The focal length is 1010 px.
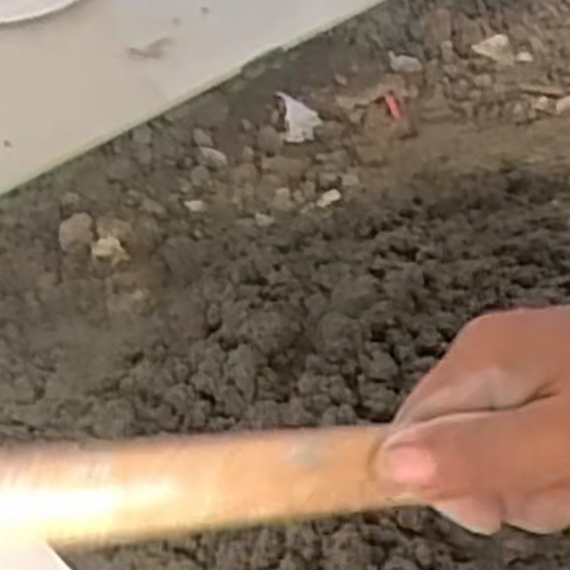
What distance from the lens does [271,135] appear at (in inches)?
32.87

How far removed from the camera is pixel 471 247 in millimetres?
645

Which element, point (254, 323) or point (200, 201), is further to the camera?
point (200, 201)

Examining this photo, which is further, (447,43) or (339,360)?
(447,43)

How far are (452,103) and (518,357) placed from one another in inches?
21.89

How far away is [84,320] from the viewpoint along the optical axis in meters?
0.689

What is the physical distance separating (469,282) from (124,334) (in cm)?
22.6

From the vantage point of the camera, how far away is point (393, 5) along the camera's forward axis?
0.910 metres

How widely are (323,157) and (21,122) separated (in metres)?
0.319

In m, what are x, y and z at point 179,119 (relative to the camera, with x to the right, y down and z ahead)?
(-0.085, -0.134, 0.818)

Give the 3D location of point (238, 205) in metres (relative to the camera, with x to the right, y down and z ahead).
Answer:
(-0.035, -0.061, 0.771)

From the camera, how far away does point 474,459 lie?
0.302 m

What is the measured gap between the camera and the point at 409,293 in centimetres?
58.4

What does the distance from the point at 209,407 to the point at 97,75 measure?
52.4 centimetres

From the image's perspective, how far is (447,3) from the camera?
3.085 feet

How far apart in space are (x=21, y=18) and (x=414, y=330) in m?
0.520

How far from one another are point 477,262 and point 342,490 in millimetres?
331

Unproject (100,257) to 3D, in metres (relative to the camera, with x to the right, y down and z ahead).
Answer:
(-0.132, -0.020, 0.729)

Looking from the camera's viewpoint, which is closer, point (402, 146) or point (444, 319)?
point (444, 319)

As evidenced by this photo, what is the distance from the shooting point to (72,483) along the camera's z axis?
0.939 ft

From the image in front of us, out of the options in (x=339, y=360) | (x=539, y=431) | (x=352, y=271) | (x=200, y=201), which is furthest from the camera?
(x=200, y=201)

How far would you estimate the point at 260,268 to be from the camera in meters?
0.642

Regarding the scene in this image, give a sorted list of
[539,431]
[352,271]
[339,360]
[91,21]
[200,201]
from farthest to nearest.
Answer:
1. [91,21]
2. [200,201]
3. [352,271]
4. [339,360]
5. [539,431]
